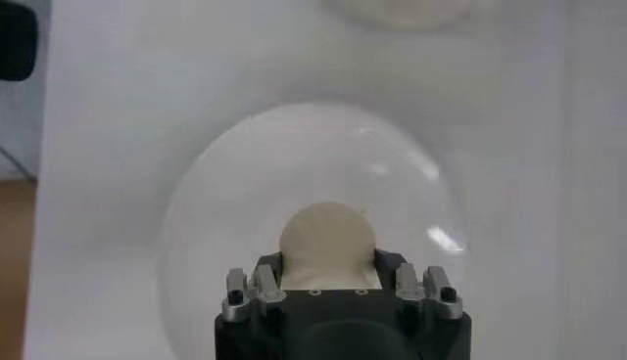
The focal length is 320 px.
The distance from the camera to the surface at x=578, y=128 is 16.5 inches.
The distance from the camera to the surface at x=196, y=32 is 12.3 inches.
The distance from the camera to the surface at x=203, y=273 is 11.8 inches.
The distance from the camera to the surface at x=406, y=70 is 14.4 inches.
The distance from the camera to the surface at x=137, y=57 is 11.8 inches.
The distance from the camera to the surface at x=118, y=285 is 11.4 inches.
